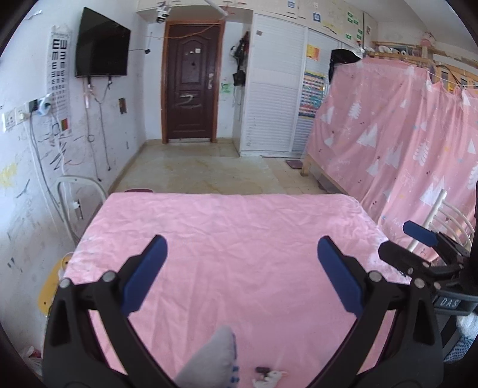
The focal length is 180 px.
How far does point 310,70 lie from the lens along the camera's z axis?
6.733 ft

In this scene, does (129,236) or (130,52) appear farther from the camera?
(130,52)

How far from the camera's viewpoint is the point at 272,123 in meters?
2.373

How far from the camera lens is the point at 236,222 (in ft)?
1.036

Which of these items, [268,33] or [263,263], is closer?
[263,263]

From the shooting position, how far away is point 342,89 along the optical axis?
4.892 feet

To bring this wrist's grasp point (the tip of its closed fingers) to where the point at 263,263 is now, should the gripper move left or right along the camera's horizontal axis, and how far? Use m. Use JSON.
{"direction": "right", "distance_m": 0.031}

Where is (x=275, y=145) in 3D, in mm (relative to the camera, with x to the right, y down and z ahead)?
(489, -623, 2566)

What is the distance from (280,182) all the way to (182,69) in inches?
86.22

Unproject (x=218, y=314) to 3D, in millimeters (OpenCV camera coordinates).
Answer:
(-26, 142, 173)

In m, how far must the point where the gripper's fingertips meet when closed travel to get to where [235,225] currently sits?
0.179

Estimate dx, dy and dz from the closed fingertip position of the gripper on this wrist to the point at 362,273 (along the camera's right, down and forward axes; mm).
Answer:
(57, 5, -65)

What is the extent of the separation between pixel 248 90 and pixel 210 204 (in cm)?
213.6

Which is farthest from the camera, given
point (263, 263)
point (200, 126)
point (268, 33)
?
point (200, 126)

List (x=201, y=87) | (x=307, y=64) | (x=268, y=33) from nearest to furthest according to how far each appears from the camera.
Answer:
1. (x=268, y=33)
2. (x=307, y=64)
3. (x=201, y=87)

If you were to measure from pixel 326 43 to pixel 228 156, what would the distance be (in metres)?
2.306

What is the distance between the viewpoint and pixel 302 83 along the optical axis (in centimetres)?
211.9

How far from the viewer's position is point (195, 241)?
26.8cm

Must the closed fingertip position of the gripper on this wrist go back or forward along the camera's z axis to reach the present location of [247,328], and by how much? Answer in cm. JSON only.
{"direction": "forward", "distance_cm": 2.9}

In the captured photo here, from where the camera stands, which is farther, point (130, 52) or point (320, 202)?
point (130, 52)

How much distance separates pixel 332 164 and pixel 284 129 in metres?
1.043

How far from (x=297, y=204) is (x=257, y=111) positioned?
2.145 meters

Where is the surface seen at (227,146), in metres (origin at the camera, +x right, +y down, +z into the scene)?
(-0.216, -0.650, 2.808)

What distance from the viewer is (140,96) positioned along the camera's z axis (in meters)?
2.136

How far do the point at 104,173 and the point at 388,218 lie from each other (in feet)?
7.790

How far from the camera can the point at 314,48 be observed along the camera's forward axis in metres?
1.870

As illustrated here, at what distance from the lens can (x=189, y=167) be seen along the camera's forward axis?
211.8cm
